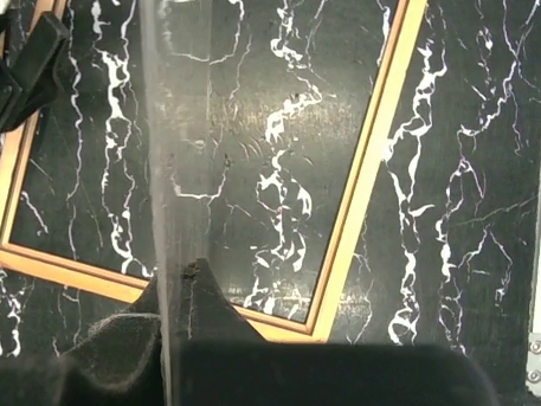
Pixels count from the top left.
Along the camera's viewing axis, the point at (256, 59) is 48 cm out.
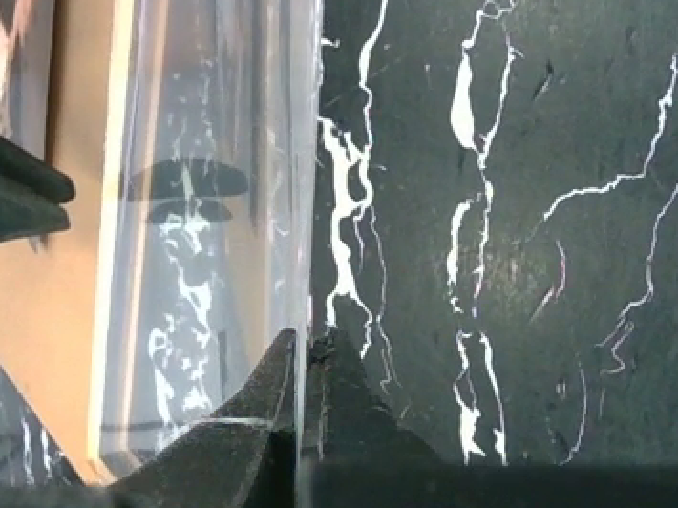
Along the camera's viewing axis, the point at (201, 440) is 9 cm out.
